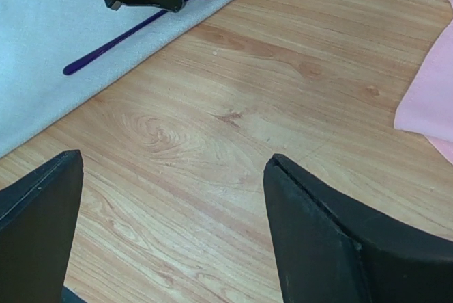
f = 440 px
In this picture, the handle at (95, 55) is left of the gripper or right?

left

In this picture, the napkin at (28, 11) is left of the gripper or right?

left

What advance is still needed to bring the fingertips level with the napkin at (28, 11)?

0.318 m

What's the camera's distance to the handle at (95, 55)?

0.442 m

